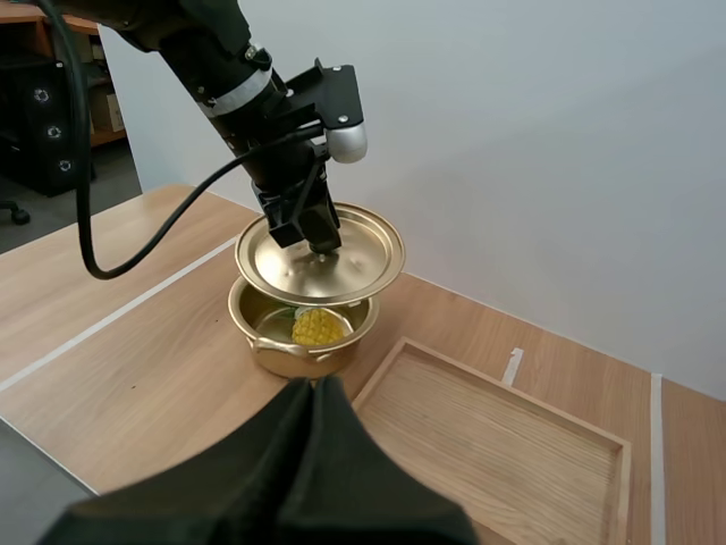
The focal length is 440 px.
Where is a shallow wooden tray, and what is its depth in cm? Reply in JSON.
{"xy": [499, 444], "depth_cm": 44.0}
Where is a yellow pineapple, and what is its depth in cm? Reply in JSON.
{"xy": [315, 327], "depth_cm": 48.2}
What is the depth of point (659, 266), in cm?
48.5
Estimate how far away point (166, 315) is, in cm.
54.6
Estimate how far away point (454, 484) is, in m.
0.403
